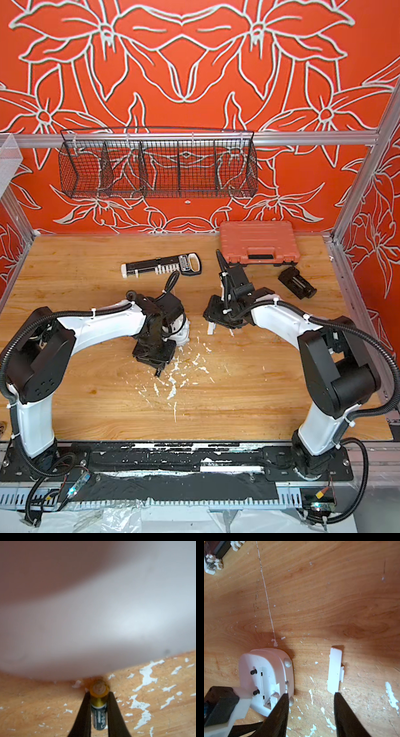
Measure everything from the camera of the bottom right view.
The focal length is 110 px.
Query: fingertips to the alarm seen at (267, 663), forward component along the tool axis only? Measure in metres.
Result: 0.06 metres
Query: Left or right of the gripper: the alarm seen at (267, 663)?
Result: Left
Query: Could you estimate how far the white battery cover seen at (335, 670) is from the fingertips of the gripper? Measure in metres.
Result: 0.06 metres
